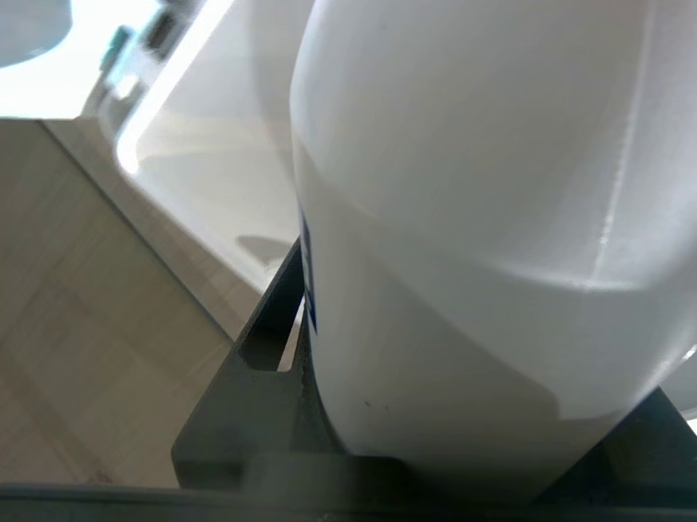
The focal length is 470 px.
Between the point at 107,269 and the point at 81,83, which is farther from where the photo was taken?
the point at 107,269

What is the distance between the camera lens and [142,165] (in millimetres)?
318

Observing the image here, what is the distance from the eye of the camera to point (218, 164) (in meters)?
0.304

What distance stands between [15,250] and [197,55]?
697mm

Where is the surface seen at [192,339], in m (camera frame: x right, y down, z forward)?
(-0.248, 0.125, 0.757)

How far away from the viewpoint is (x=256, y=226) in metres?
0.317

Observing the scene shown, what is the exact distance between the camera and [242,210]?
0.315 m

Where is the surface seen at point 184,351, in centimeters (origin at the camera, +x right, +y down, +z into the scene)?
(-26.5, 14.6, 76.9)

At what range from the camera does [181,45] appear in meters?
0.276

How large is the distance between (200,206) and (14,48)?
12.7 centimetres

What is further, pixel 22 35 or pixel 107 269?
pixel 107 269

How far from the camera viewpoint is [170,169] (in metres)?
0.314

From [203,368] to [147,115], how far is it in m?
0.546

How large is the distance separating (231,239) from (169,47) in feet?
0.405

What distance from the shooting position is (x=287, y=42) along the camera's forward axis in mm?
259

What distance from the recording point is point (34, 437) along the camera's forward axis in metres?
0.894

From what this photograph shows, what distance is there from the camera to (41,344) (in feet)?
2.801

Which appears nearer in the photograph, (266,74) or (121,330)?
(266,74)

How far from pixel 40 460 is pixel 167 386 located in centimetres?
34.0

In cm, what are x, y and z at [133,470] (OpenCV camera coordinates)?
(-39.0, 38.3, 86.7)

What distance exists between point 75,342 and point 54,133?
359 millimetres
